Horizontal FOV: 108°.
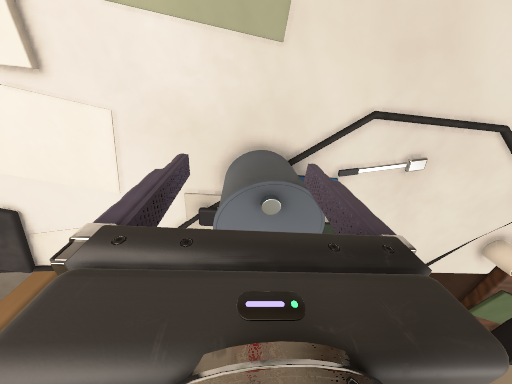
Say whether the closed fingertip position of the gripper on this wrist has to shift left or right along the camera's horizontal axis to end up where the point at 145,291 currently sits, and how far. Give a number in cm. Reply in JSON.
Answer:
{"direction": "left", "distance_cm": 2.3}

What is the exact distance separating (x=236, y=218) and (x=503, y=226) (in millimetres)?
945

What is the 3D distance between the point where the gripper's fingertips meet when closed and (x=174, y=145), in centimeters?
31.6

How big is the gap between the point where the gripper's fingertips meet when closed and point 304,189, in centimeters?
12.7

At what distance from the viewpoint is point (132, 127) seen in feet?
1.382

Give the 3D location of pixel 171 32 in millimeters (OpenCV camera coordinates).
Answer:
(-157, -297, 347)

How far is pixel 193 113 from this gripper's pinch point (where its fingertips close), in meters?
0.288

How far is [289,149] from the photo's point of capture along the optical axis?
0.467 meters

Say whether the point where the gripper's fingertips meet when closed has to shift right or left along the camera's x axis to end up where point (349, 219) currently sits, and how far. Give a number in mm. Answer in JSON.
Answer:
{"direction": "right", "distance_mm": 70}

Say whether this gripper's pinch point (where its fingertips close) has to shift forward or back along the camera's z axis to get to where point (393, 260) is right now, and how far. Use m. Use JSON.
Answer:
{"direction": "back", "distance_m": 0.134}

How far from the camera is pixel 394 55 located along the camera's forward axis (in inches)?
15.15

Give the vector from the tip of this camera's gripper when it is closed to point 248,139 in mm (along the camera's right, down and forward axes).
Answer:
(-11, -101, 243)

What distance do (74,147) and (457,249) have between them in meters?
1.227

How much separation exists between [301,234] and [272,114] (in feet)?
1.300

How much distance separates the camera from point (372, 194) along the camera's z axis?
54.7 cm

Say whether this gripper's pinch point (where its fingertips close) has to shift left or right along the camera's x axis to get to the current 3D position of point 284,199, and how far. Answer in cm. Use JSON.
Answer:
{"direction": "right", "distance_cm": 5.5}

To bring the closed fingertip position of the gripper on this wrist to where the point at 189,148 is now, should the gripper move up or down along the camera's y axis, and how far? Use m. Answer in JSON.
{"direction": "up", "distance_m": 0.080}

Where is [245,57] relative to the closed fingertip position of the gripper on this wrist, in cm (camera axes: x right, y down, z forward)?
(-1.3, -24.3, 16.5)

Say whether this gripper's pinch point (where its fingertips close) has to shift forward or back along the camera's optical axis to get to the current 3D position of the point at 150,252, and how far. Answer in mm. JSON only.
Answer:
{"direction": "back", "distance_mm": 142}

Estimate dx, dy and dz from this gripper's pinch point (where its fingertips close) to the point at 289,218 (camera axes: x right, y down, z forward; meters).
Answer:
(0.067, 0.072, 0.124)
